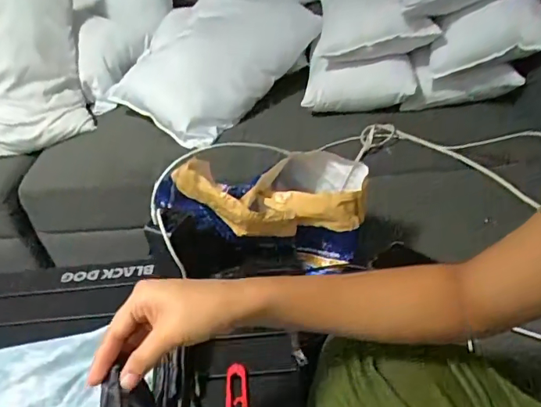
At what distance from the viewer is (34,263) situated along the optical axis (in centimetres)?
125.1

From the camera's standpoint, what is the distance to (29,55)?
1.292 metres

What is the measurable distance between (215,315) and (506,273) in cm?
23.5

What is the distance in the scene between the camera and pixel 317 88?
1132 millimetres

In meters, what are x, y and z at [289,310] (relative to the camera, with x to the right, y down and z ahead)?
(0.016, 0.088, 0.407)

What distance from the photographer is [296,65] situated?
1302mm

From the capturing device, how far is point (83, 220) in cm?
120.7

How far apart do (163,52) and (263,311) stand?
90.0 cm

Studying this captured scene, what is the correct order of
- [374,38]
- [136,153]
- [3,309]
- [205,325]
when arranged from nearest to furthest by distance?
[205,325] → [3,309] → [374,38] → [136,153]

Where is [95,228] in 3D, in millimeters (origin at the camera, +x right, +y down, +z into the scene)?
(-434, 63, 1222)

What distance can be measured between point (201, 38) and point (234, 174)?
1.154 ft

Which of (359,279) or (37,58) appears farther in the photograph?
(37,58)

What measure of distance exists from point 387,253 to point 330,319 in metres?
0.397

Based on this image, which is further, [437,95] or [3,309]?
[437,95]

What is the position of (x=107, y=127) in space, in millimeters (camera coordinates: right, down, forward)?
(-411, -190, 1240)

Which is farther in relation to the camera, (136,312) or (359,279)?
(359,279)

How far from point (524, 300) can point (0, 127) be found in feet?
3.981

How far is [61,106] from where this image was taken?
1287 millimetres

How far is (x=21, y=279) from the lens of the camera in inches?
30.12

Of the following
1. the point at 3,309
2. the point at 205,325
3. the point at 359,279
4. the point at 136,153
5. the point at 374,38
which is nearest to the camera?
the point at 205,325

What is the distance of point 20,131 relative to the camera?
120.4cm

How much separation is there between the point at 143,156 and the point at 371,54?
0.581m

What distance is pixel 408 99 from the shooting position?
111.5 cm
